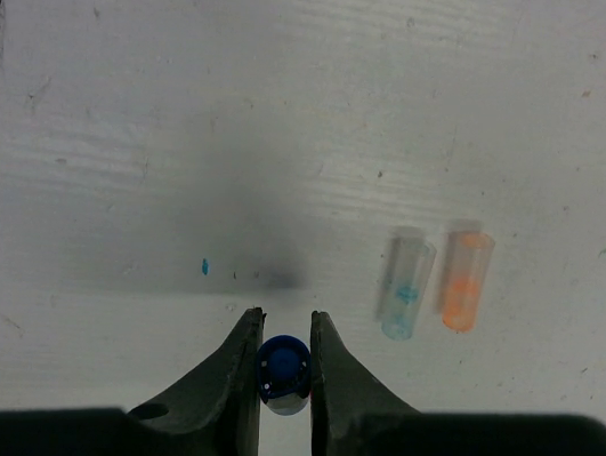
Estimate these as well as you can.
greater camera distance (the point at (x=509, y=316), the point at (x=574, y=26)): point at (x=509, y=316)
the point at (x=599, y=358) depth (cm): 20
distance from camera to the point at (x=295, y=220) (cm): 15
